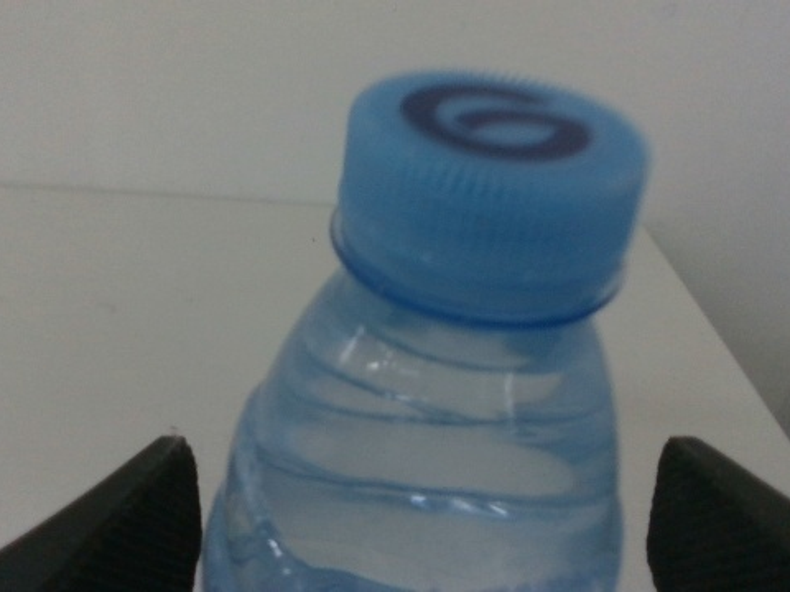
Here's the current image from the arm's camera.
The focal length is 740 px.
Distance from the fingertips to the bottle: thirteen centimetres.
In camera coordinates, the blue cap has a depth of thirty-seven centimetres.
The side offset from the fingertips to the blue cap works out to five centimetres to the right.
